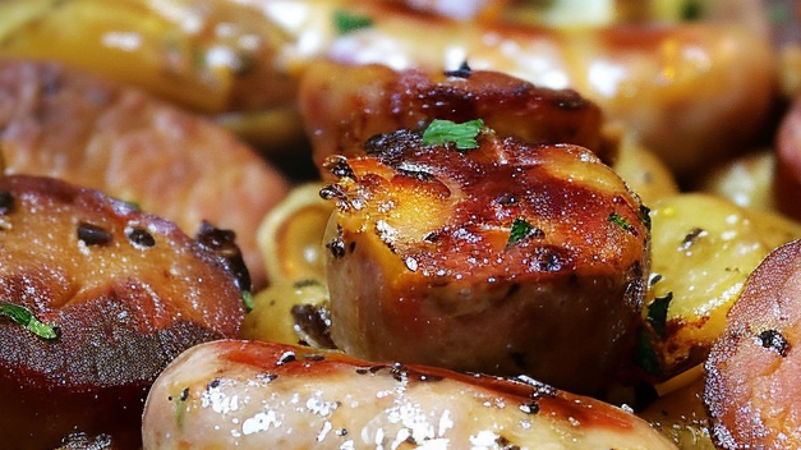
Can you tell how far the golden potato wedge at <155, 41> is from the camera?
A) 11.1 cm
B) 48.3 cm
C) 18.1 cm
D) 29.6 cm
D
